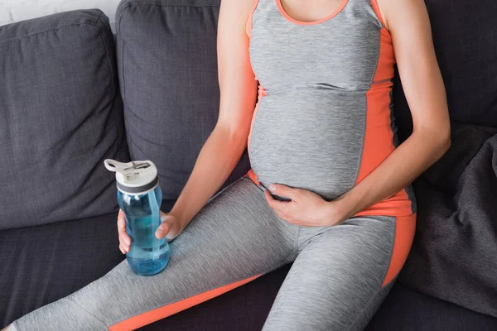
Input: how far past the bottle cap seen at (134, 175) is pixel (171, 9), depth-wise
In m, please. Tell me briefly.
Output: 0.43 m behind.
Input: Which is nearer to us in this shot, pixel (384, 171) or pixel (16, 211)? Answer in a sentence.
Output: Pixel (384, 171) is in front.
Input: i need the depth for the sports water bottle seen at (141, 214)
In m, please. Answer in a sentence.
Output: The sports water bottle seen at (141, 214) sits about 1.50 m away.
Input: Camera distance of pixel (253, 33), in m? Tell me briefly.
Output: Approximately 1.63 m.
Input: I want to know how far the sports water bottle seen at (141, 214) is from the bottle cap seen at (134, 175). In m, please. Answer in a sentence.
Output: They're about 0.13 m apart.
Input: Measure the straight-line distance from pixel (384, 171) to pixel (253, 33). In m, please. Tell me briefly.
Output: roughly 0.40 m
